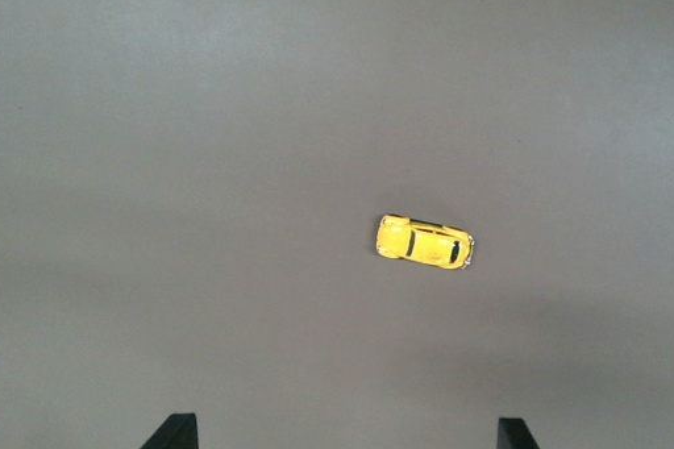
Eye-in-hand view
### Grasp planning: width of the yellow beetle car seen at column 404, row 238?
4.4 centimeters.

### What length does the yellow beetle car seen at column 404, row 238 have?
10.9 centimeters.

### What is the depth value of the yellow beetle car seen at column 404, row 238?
56.1 centimeters.

